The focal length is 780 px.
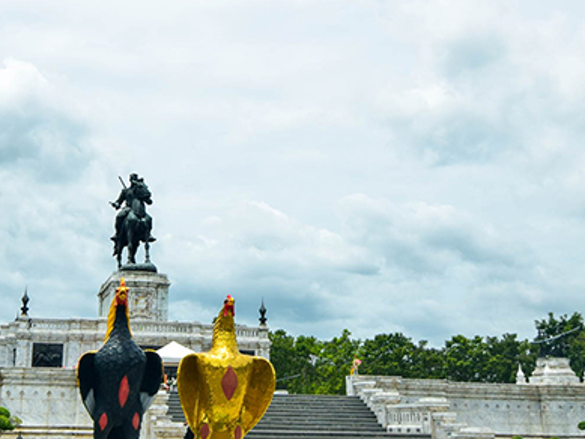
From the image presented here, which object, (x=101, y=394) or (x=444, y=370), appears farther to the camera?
(x=444, y=370)

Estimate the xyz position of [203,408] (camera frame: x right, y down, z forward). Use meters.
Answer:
(-1.91, 3.98, 16.73)

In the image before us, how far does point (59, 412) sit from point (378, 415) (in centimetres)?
1427

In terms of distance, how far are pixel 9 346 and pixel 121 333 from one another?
30.2m

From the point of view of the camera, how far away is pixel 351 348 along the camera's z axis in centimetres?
6851

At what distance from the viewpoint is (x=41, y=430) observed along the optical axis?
3449 centimetres

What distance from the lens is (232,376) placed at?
16.8m

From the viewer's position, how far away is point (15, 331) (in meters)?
43.9

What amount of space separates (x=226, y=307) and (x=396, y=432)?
62.8ft

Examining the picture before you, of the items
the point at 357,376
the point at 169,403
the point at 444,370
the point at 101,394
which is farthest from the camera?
the point at 444,370

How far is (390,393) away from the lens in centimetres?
3768

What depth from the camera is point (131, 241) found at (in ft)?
157

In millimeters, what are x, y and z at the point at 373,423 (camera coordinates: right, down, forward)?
(3367, 8816, 35670)

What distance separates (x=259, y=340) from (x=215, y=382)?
30497 mm

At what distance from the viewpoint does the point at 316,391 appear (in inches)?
2572

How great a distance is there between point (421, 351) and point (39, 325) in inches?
1207

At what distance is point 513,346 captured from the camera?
223ft

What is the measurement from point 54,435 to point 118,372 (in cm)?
2064

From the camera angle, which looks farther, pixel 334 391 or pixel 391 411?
pixel 334 391

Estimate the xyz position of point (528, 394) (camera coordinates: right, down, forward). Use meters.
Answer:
(11.71, 8.79, 42.67)

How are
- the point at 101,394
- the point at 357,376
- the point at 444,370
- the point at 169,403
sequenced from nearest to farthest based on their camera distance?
the point at 101,394, the point at 169,403, the point at 357,376, the point at 444,370

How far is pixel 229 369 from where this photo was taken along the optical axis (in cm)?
1678

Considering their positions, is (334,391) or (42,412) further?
(334,391)
